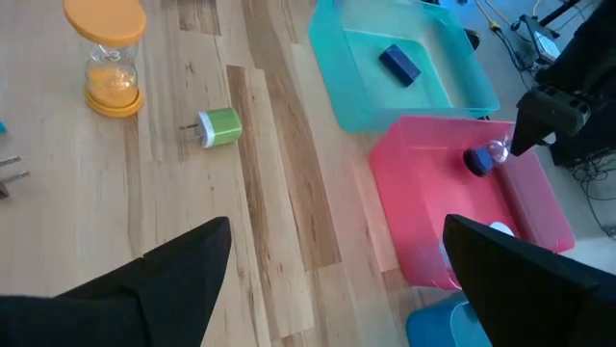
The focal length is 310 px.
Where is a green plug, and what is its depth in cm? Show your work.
Pixel: (218, 126)
Endpoints: (208, 111), (215, 146)
Apparent size = √((215 − 208)² + (146 − 111)²) = 36 px
True size ≈ 3.2 cm
Depth = focal length × true size / apparent size = 310 × 3.2 / 36 = 27.6 cm
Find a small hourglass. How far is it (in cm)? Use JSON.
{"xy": [481, 159], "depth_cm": 44.3}
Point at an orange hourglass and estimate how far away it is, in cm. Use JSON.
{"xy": [114, 52], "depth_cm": 21.2}
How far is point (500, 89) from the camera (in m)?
2.562
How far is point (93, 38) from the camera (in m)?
0.191
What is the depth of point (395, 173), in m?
0.347
